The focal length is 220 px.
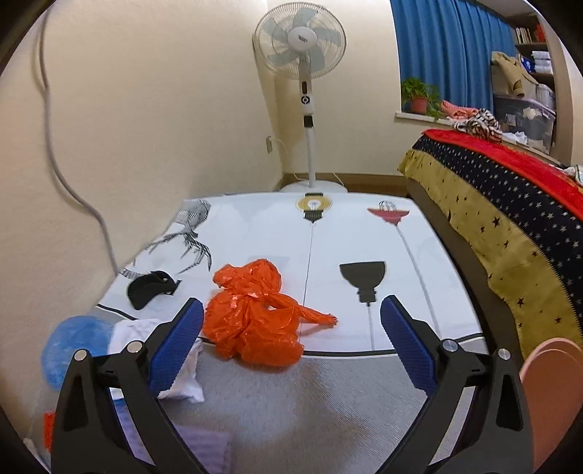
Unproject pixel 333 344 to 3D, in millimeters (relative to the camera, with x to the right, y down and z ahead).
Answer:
(37, 92, 180)

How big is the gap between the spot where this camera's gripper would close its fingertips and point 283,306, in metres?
0.059

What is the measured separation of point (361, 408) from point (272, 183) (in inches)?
45.84

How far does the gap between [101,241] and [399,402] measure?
0.402 m

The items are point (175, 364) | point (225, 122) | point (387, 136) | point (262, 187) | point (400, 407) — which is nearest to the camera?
point (175, 364)

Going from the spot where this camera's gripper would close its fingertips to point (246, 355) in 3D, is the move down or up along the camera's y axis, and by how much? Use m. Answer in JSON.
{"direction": "down", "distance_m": 0.053}

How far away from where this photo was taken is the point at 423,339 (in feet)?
0.231

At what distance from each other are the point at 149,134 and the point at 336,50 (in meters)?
0.966

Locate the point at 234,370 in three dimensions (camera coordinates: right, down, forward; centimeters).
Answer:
(-4.8, 11.2, 16.3)

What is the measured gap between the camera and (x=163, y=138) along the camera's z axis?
1.188 ft

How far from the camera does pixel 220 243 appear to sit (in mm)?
330

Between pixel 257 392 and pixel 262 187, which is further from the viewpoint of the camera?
pixel 262 187

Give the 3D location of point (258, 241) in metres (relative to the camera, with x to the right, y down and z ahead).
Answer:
(-0.047, 0.003, 0.326)

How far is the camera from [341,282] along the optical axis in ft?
0.795

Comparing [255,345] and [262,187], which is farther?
[262,187]

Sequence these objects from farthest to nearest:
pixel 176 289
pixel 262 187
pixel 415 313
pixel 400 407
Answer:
pixel 262 187
pixel 176 289
pixel 415 313
pixel 400 407

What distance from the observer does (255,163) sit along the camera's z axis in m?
0.926

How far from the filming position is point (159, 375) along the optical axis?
61 millimetres

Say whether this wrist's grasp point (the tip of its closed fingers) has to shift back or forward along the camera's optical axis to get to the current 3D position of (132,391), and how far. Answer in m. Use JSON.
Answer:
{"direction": "back", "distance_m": 0.087}

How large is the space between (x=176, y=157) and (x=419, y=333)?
50.4 cm

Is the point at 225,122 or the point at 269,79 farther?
the point at 269,79

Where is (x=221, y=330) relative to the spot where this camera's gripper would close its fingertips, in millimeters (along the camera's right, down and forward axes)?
(-56, 35, 30)

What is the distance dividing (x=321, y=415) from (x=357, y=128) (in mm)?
1414

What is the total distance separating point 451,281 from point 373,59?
1.372 meters

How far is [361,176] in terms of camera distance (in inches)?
54.22

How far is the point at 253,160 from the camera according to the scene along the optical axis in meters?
0.904

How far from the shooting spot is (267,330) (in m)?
0.155
